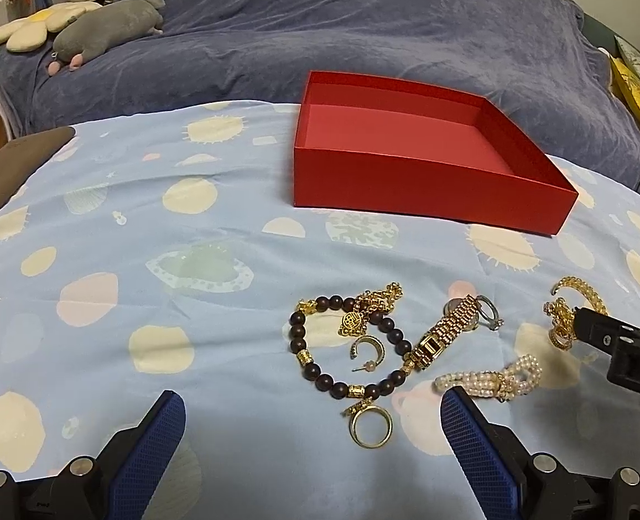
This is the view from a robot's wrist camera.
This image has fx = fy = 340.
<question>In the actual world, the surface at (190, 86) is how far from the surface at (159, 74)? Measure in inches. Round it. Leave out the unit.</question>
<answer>4</answer>
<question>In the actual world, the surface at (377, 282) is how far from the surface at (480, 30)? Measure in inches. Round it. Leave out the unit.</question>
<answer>50</answer>
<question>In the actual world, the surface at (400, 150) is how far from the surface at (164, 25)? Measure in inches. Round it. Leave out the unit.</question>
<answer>49</answer>
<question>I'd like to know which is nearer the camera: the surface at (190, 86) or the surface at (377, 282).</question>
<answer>surface at (377, 282)</answer>
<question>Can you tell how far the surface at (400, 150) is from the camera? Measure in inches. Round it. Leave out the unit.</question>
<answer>13</answer>
